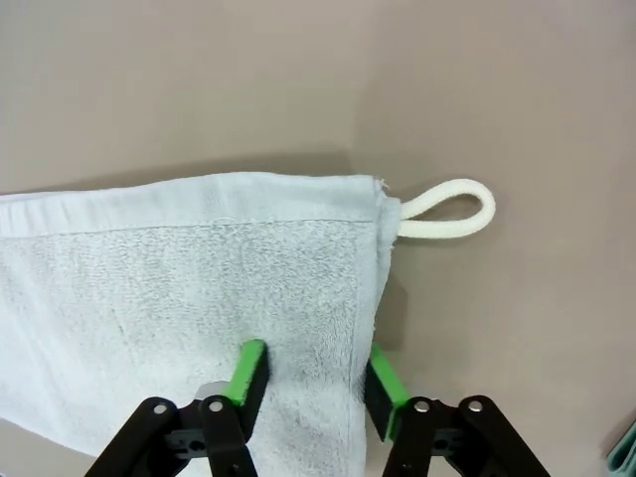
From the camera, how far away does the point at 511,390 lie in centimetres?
15.6

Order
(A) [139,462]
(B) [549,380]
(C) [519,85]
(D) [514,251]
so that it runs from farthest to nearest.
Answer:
(B) [549,380] > (D) [514,251] > (C) [519,85] > (A) [139,462]

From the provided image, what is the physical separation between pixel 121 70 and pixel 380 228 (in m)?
0.12

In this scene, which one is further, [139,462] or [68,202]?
[68,202]

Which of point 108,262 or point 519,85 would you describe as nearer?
point 519,85

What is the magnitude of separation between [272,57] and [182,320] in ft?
0.36

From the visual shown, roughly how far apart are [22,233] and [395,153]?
181mm

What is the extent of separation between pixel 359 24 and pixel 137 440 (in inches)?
5.63

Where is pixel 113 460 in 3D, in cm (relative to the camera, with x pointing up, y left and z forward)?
(-5.3, 5.1, 6.8)

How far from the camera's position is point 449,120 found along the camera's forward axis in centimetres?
11.5

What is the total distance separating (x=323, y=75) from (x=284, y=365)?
110mm

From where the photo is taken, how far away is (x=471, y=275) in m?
0.14

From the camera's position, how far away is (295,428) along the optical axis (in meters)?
0.14

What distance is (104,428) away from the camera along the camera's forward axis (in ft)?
0.56

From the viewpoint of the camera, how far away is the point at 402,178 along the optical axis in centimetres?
12.4

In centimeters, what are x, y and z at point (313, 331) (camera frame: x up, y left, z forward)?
(-3.3, 0.3, 13.7)

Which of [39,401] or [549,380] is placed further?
[39,401]

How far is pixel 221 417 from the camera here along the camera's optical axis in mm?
89

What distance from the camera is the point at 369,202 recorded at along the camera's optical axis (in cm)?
12.1

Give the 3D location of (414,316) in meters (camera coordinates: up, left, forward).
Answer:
(-0.029, -0.039, 0.143)

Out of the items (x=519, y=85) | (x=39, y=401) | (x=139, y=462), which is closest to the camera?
(x=139, y=462)

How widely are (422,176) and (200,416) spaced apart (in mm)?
107

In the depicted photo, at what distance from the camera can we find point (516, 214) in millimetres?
125
